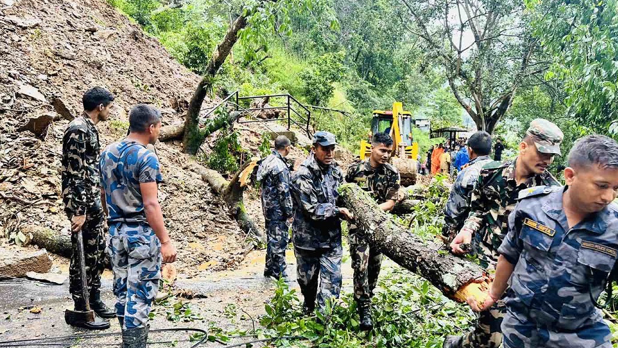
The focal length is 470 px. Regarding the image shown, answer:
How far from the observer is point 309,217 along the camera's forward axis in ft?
14.4

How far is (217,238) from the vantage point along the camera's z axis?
27.5 feet

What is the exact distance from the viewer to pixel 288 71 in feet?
86.4

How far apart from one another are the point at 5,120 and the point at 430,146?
2666 centimetres

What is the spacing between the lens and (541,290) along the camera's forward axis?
7.36 feet

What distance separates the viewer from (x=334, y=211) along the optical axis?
4261 millimetres

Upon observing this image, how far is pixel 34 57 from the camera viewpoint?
10.3 metres

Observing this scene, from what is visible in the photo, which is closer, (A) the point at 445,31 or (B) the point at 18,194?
(B) the point at 18,194

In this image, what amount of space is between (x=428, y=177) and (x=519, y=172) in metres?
16.9

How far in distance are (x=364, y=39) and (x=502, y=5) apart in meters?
12.1

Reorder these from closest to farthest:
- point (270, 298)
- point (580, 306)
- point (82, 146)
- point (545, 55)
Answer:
point (580, 306) → point (82, 146) → point (270, 298) → point (545, 55)

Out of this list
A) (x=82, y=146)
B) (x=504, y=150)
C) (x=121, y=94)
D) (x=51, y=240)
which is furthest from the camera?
(x=504, y=150)

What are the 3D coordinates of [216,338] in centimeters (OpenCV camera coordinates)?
(-79, 140, 398)

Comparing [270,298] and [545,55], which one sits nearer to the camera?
[270,298]

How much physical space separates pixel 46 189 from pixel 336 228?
5442 millimetres

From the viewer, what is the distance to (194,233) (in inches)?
325

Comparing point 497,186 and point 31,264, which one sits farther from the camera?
point 31,264

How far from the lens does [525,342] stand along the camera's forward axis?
7.58 feet

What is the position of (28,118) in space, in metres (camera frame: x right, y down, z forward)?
(-4.95, -0.99, 8.42)

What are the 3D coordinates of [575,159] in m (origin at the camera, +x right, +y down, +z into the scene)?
(1.25, -0.07, 2.16)

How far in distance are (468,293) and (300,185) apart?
6.54ft

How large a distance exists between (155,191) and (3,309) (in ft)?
8.81

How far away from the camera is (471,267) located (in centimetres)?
300
